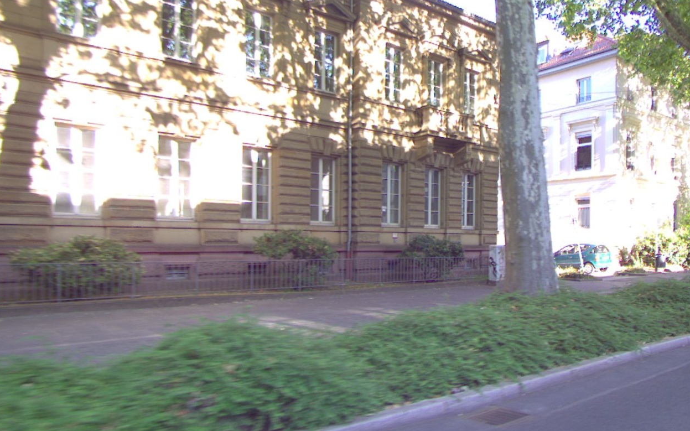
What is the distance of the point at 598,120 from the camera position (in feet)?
110

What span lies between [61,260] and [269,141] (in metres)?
7.90

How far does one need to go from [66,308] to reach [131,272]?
1.86 m

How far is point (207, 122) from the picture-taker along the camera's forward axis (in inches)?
641

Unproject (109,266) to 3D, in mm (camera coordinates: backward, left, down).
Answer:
(-11784, 4889, 1045)

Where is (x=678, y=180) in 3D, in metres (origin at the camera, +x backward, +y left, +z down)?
(-36.27, -22.79, -2.34)

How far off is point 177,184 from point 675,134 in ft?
113

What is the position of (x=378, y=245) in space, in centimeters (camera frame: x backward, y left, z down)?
(-1926, -121, 101)

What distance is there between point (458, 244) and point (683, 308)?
9.61 m

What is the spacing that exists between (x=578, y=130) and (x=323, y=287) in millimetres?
24488

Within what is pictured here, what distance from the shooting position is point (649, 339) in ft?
25.7

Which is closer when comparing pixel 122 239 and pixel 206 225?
pixel 122 239

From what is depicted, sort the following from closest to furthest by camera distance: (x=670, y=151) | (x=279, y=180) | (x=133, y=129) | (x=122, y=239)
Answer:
(x=122, y=239)
(x=133, y=129)
(x=279, y=180)
(x=670, y=151)

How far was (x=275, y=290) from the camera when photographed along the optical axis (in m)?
15.1

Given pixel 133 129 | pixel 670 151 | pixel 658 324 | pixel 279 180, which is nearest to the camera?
pixel 658 324

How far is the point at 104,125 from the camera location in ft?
48.5

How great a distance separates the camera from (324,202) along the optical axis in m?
21.0

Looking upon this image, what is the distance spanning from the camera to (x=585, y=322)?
7.30m

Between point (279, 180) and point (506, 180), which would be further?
point (279, 180)

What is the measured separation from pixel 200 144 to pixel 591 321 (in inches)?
480

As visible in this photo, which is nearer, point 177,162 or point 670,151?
point 177,162

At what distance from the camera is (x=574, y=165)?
33964 millimetres

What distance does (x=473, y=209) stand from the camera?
75.6 ft
